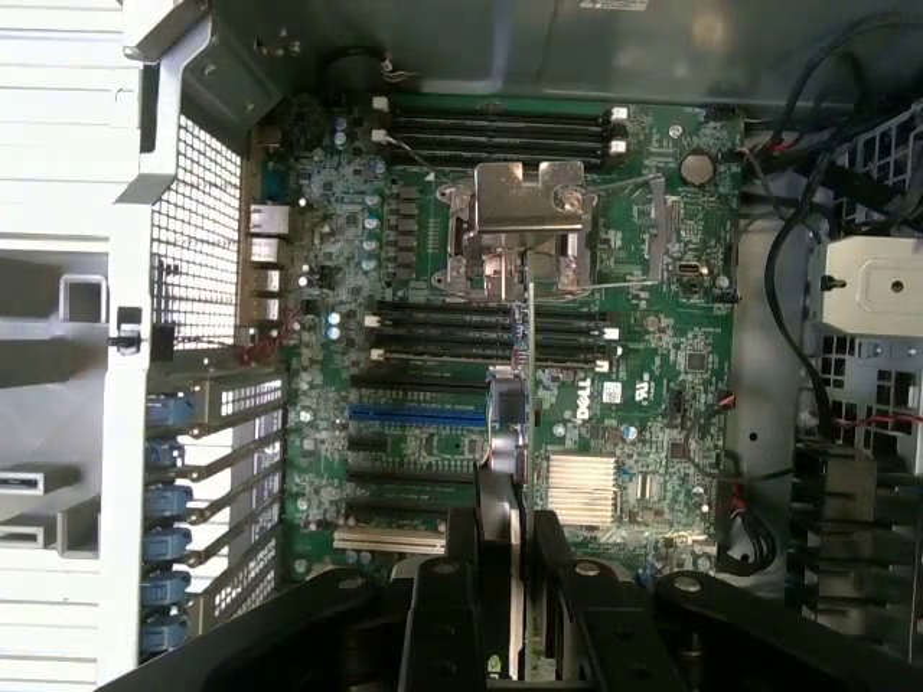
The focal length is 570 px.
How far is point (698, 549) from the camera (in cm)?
36.1
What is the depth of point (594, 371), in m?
0.362
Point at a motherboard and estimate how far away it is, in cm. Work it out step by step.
Position in the image: (411, 193)
Edge pixels: (280, 336), (730, 341)
Size in the image = √((730 - 280)² + (341 - 336)²) = 450 px
Real size ≈ 28.7 cm
Depth = focal length · real size / size in the image = 570 · 28.7 / 450 = 36.4 cm
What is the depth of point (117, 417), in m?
0.220
